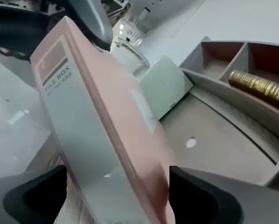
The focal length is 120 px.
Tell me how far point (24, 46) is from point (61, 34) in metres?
0.054

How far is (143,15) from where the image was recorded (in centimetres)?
349.4

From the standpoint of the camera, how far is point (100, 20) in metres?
0.080

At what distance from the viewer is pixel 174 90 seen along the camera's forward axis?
25.23 inches

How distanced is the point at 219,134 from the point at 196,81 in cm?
28.2

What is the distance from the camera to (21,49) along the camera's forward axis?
0.238ft

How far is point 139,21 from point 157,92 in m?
5.175

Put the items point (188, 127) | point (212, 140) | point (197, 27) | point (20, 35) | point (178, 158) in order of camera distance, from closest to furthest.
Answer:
point (20, 35) < point (212, 140) < point (178, 158) < point (188, 127) < point (197, 27)

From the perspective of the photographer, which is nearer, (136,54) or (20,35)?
(20,35)

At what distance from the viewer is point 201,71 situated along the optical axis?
0.686 meters

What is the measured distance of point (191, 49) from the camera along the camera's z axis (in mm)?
961

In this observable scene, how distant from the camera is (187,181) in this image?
63 millimetres

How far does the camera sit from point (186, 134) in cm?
53.7

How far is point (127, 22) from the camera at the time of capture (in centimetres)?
422.5

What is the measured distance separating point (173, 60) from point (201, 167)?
102.2 centimetres

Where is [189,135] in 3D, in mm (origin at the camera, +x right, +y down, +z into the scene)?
(223, 103, 523)

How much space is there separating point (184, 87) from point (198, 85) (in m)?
0.077

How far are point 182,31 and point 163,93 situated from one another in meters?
1.301

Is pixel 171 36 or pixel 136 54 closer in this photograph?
pixel 136 54

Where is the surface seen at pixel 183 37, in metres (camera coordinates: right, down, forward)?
(0.540, -0.858, 1.258)

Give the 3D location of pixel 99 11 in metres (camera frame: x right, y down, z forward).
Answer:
(-0.030, -0.087, 0.079)

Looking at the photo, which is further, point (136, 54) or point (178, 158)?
point (136, 54)

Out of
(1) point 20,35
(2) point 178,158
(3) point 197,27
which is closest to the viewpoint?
(1) point 20,35
